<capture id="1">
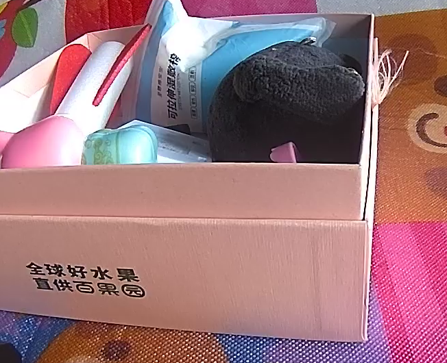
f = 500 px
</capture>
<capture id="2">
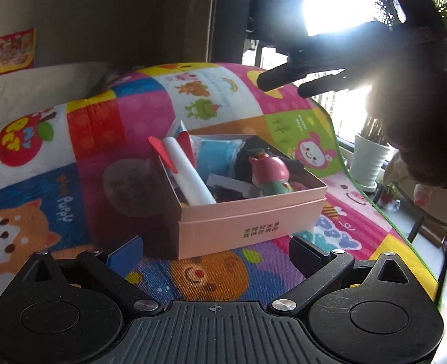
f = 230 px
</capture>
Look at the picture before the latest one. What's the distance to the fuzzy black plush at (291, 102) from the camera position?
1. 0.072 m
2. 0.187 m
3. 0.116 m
2

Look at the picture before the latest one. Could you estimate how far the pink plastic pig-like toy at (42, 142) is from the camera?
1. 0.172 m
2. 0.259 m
1

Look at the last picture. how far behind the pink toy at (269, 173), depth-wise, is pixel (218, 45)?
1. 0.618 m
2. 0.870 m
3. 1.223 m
1

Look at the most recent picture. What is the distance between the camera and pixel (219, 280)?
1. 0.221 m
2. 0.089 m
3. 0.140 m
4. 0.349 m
1

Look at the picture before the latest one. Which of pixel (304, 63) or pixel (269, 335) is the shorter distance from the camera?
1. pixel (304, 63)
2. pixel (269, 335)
2

